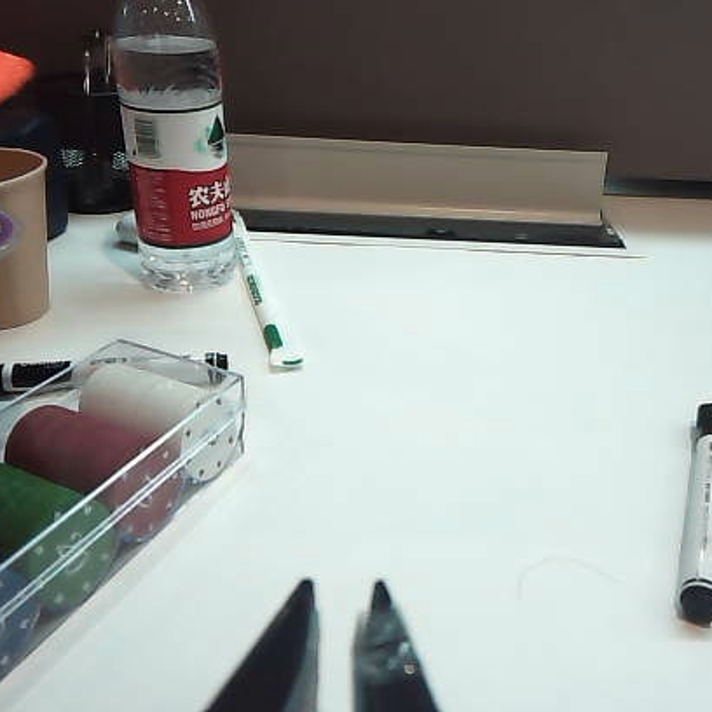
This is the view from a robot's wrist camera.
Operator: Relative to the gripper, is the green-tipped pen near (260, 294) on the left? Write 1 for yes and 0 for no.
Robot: 1
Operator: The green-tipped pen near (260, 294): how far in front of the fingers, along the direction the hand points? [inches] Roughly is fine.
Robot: Around 15 in forward.
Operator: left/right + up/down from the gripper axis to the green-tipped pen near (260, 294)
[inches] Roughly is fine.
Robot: It's 4 in left and 7 in down.
